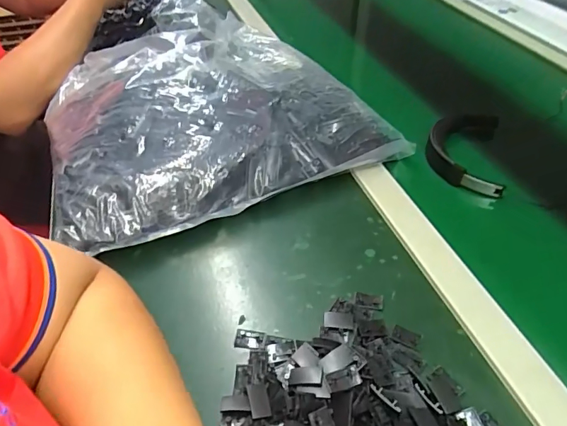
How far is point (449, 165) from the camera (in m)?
0.548
